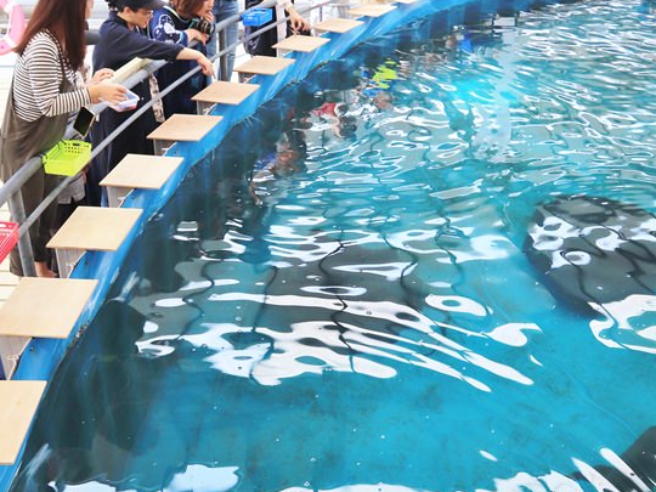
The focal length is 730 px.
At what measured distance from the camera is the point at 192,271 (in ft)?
17.1

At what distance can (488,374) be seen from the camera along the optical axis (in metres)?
4.40

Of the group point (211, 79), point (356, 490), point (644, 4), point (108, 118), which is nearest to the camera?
point (356, 490)

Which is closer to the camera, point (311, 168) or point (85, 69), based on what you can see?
point (85, 69)

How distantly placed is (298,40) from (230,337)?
4.94 meters

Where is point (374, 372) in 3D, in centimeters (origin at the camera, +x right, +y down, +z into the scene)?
(28, 76, 436)

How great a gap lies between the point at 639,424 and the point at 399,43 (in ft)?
25.4

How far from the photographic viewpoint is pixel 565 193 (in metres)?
6.59

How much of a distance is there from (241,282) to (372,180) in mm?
2042

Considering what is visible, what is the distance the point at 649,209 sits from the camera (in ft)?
21.0

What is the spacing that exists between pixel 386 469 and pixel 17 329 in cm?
195

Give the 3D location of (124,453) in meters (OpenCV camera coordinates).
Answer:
(-1.04, 1.06, 3.68)

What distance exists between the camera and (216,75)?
7466 millimetres

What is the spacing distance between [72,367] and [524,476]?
2.58 meters

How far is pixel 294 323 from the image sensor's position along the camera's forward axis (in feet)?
15.5

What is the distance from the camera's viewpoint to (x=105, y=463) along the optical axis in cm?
362

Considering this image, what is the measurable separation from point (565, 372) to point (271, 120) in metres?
4.50

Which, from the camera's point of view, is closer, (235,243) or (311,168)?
(235,243)

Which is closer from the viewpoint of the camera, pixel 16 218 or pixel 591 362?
pixel 16 218

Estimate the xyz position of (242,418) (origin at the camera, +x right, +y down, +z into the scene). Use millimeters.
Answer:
(-467, 941, 3945)

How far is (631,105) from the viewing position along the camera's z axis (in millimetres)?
8694

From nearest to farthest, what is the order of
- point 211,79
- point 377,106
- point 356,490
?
point 356,490 → point 211,79 → point 377,106

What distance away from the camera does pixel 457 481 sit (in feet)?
12.0
